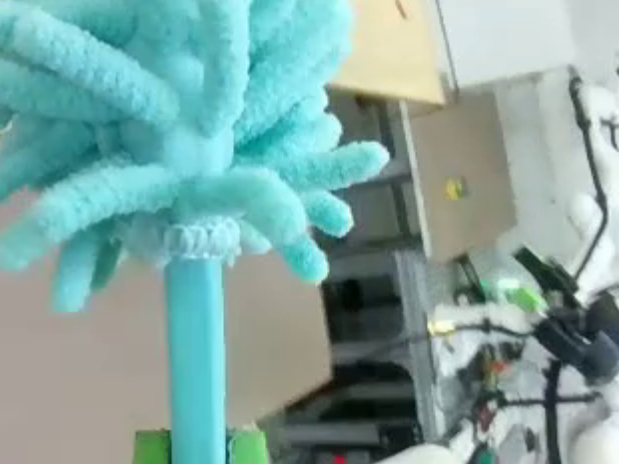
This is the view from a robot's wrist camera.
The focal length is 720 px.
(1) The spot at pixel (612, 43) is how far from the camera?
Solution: 3.25 m
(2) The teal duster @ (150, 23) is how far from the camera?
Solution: 0.10 m
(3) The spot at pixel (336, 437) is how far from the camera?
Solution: 2.34 m
